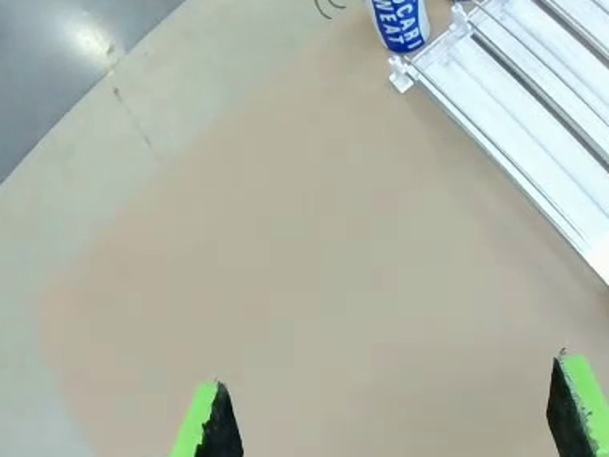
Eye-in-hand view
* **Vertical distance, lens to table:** 0.50 meters
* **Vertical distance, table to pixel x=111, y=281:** 0.00 meters
